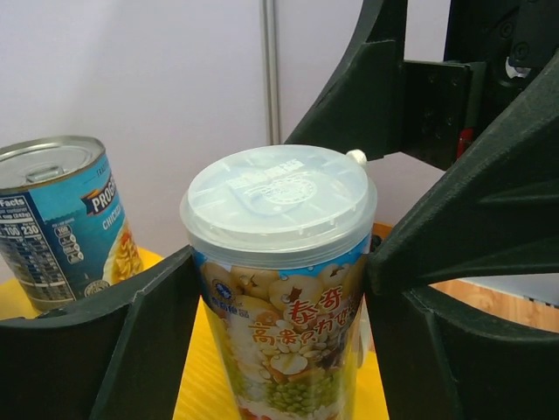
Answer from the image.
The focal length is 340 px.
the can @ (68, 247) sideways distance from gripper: left by 0.142 m
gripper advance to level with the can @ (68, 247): 0.041 m
